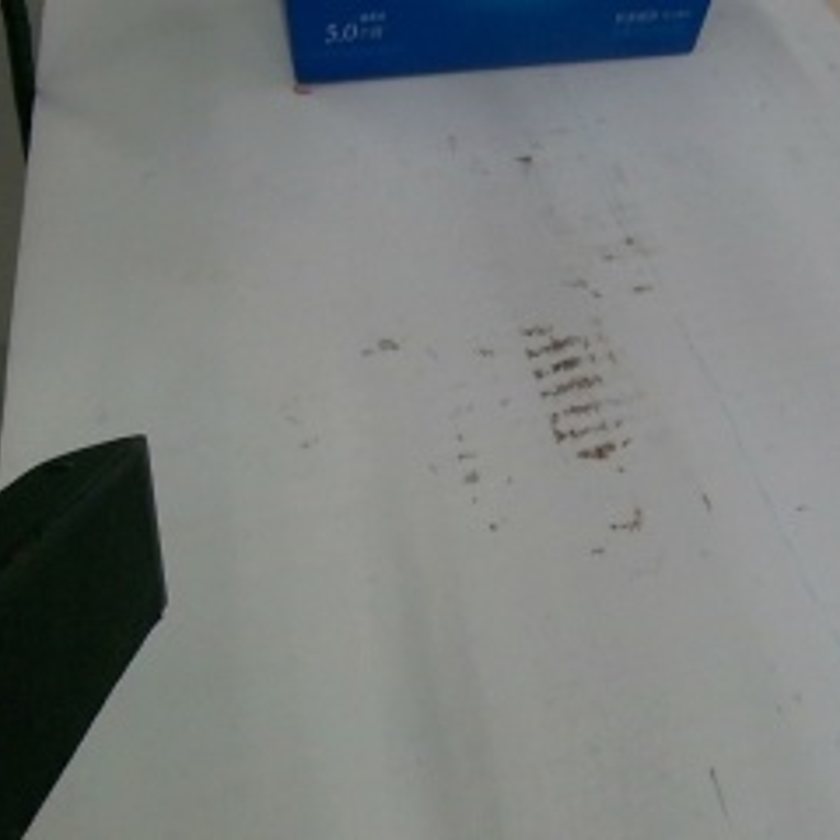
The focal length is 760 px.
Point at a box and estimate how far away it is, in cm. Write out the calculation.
Location: (362, 40)
Opposite edges: (292, 42), (694, 42)
Span in the image = 694 − 292 = 402 px
True span ≈ 24.2 cm
Distance from the camera = focal length × true span ÷ span in the image = 760 × 24.2 ÷ 402 = 45.8 cm
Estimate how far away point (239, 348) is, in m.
0.338
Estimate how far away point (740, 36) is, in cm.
48.5
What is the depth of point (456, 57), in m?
0.439
